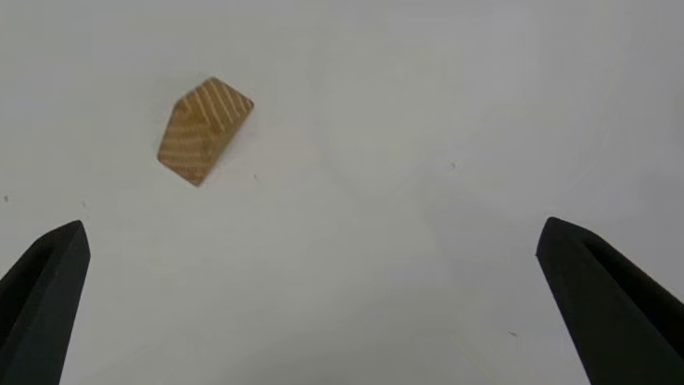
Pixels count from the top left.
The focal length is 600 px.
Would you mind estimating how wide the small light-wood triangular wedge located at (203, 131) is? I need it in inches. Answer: 1.1
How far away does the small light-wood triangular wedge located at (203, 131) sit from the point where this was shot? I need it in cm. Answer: 26.1
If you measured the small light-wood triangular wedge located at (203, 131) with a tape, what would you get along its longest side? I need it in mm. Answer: 48
